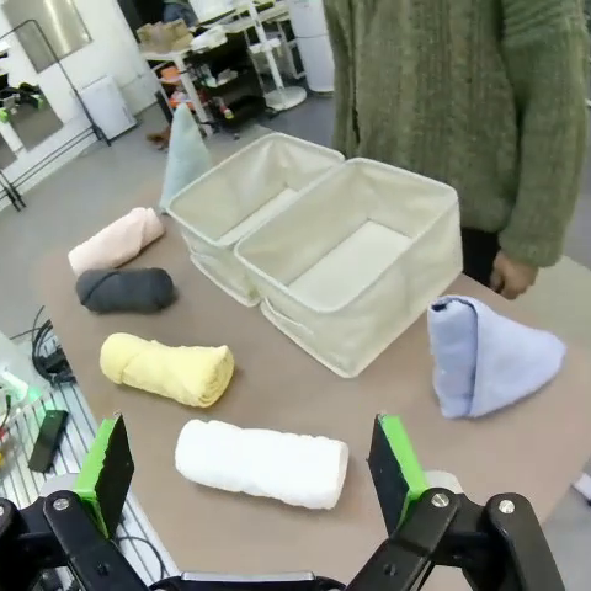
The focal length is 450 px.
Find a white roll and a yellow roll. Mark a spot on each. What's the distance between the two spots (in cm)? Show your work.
White roll: at (262, 462), depth ≈ 48.7 cm
Yellow roll: at (169, 367), depth ≈ 63.5 cm
Offset across the image ≈ 15.6 cm
Depth offset = 63.5 − 48.7 = 14.8 cm
Straight-line distance = √(offset across the image² + depth offset²) = √(15.6² + 14.8²) = 21.5 cm
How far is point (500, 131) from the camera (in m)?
0.546
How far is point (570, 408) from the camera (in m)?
0.452
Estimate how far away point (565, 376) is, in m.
0.481
